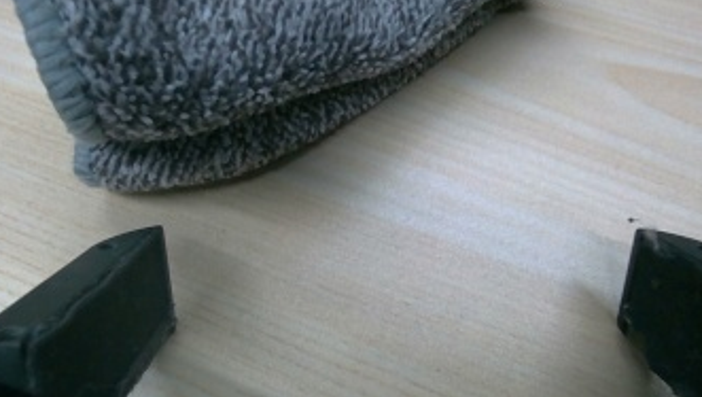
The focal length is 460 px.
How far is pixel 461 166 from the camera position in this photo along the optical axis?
0.370 ft

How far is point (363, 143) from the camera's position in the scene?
0.382 feet

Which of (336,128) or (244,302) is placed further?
(336,128)

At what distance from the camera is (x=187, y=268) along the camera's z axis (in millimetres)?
102

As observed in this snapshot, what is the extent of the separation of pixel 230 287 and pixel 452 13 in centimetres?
7.9

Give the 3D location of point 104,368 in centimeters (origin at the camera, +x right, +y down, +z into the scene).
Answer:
(-3.4, 2.3, 6.2)

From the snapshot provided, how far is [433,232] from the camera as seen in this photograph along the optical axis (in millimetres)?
105

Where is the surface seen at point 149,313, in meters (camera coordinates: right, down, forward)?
(-0.032, 0.018, 0.073)

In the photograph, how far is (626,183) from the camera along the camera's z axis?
0.110m

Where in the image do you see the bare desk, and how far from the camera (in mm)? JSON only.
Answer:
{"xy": [499, 170], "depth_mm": 112}

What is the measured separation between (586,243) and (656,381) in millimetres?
30

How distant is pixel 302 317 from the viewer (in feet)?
0.317

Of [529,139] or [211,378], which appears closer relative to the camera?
[211,378]

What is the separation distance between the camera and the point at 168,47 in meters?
0.080

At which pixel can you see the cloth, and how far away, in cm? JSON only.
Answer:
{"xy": [276, 54], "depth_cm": 8.7}

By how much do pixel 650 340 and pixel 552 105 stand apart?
0.066 m

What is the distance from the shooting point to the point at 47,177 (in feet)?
0.373
